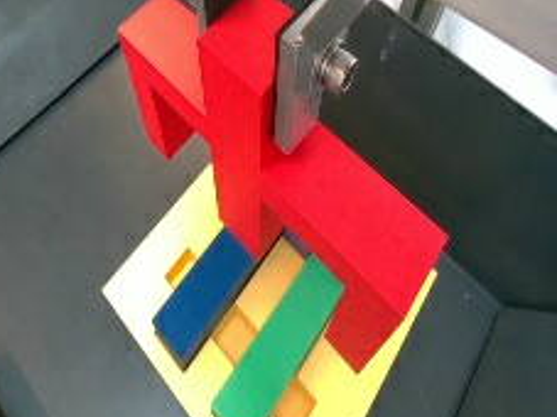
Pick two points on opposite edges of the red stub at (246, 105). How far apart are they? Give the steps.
Real span ≈ 15.5 cm
Edges: (154, 1), (414, 295)
Span in the image = sqrt((414 - 154)^2 + (295 - 1)^2) = 392 px
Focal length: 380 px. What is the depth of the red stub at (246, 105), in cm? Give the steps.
Depth = focal length * real span / span in the image = 380 * 15.5 / 392 = 15.0 cm
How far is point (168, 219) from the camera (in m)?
0.39
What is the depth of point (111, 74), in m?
0.54
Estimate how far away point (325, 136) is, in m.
0.16
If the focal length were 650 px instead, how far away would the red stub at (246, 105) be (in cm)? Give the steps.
Depth = focal length * real span / span in the image = 650 * 15.5 / 392 = 25.7 cm
